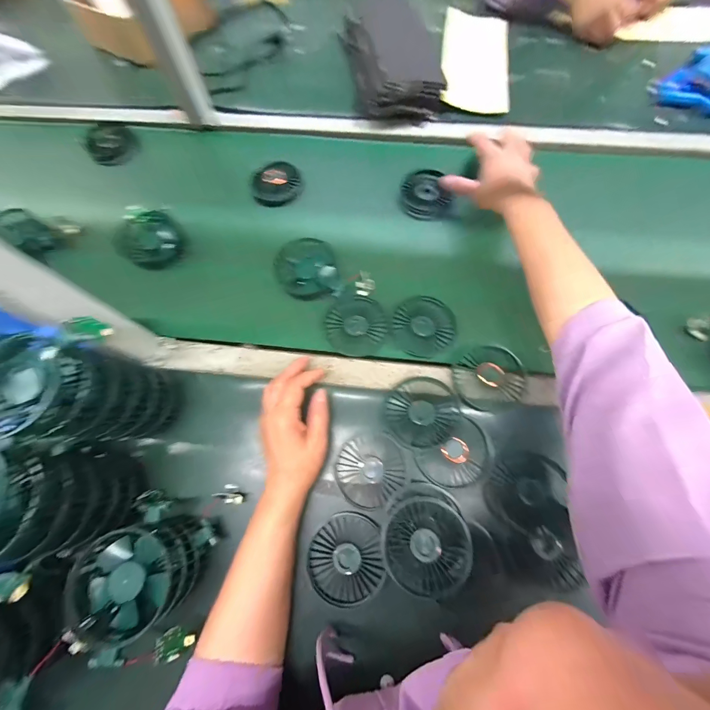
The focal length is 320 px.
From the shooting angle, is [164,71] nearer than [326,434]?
No

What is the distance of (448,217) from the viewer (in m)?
0.49

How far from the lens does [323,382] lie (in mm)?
403

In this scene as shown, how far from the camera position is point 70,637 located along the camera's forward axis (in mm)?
280

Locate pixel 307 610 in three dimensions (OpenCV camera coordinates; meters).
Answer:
(-0.050, 0.269, 0.334)

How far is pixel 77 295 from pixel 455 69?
68.2 cm

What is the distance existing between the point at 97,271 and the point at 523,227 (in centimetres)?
62.9

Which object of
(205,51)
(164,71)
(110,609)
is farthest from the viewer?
(205,51)

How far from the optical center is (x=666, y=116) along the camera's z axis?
0.53 m

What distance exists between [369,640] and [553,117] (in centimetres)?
87.5

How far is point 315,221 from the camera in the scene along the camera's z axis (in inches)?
24.53

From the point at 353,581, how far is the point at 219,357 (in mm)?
311

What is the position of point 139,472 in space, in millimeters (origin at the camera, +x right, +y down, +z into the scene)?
(-254, 139, 375)

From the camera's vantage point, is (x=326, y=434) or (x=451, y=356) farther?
(x=451, y=356)

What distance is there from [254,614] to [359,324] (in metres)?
0.33

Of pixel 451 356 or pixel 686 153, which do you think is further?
pixel 686 153

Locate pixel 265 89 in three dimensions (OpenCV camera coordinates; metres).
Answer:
(-0.174, -0.515, 0.614)

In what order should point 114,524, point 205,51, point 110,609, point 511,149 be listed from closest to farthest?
point 110,609 → point 114,524 → point 511,149 → point 205,51

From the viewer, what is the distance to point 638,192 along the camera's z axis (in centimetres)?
79.6

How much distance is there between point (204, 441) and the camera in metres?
0.43

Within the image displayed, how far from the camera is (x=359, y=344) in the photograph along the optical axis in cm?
42.7

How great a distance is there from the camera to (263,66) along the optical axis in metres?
0.61

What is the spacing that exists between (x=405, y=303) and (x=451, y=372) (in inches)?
4.57
